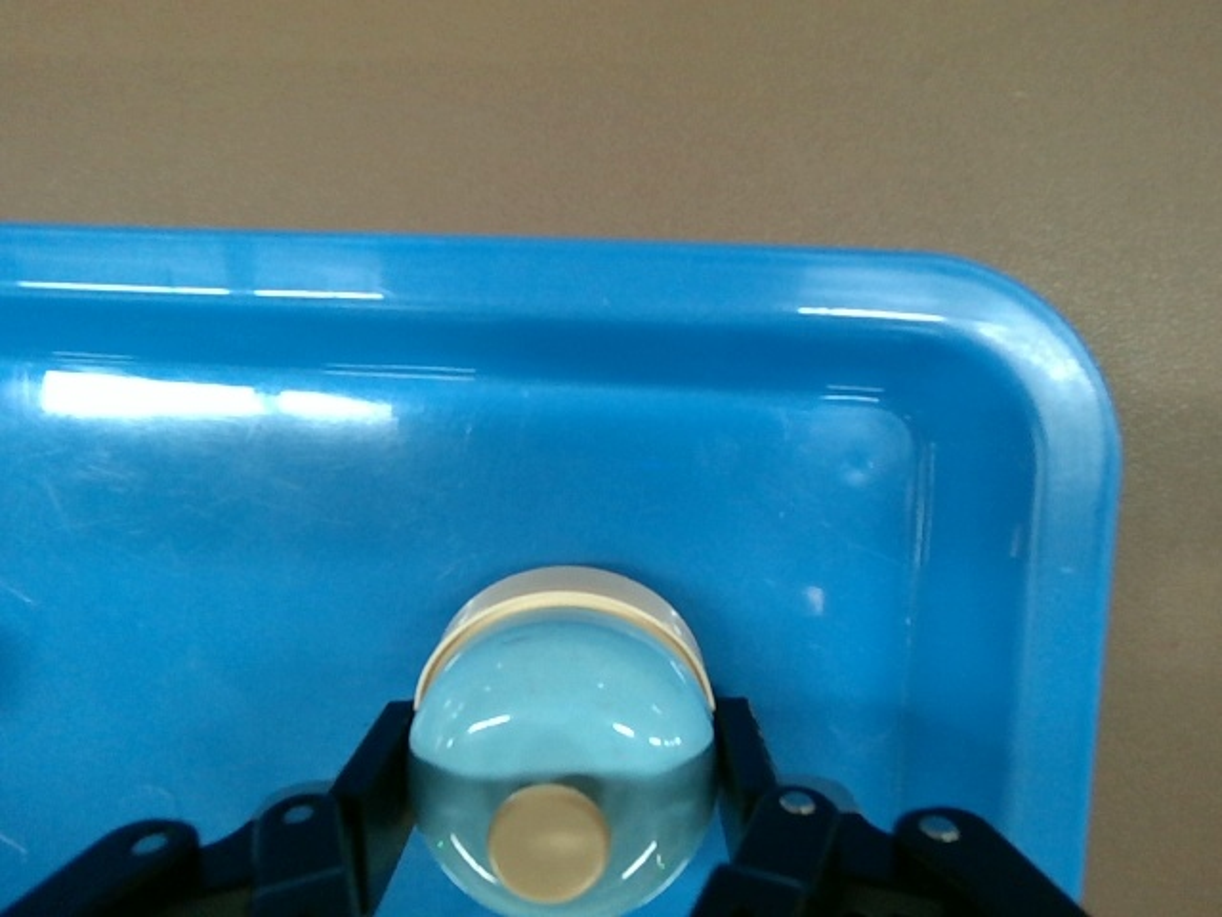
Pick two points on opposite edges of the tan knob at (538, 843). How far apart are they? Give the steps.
Physical size ≈ 1.9 cm
Edge pixels: (487, 843), (610, 843)
Size in the image = 610 − 487 = 123 px
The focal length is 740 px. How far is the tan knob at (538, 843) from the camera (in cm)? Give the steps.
Depth = focal length × physical size / size in the image = 740 × 1.9 / 123 = 11.4 cm
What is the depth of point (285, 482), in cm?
16.6
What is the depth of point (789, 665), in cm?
15.8
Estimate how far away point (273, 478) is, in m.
0.167
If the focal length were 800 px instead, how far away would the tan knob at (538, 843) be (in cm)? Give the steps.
Depth = focal length × physical size / size in the image = 800 × 1.9 / 123 = 12.4 cm
